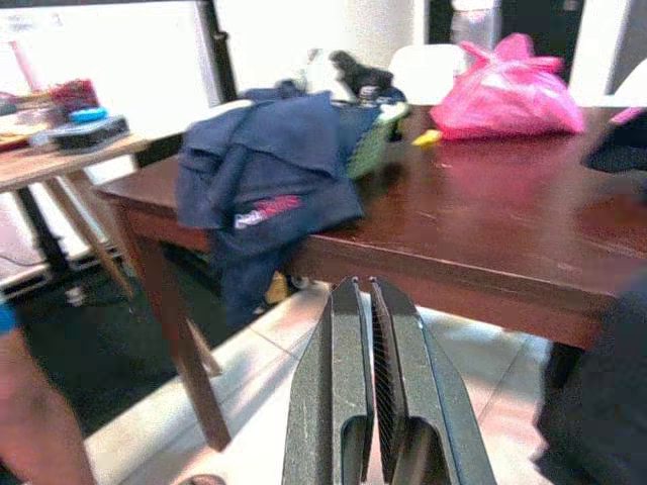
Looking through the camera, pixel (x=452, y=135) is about 26.9 in away.
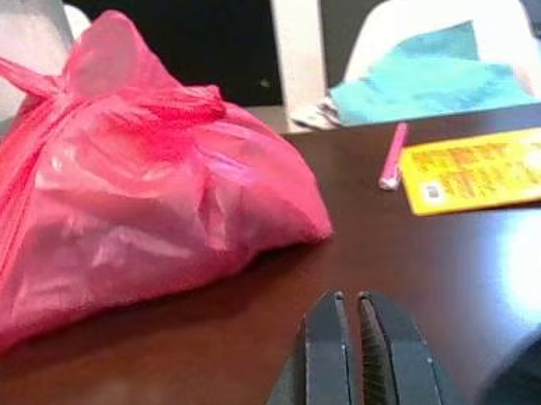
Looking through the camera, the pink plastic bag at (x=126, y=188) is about 11.2 in away.
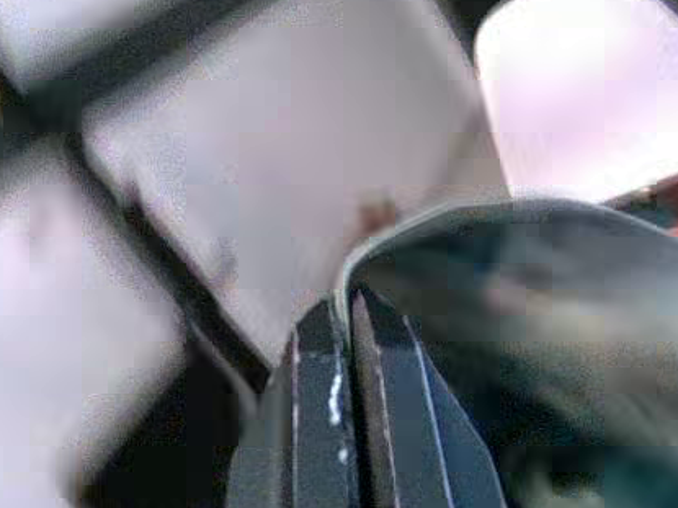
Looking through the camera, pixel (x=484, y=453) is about 3.0 in away.
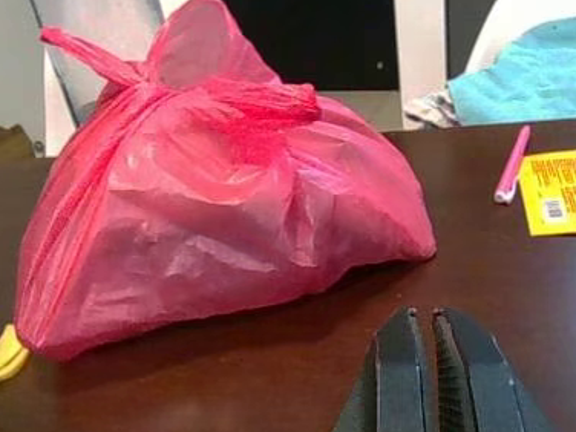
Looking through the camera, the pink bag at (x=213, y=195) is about 11.2 in away.
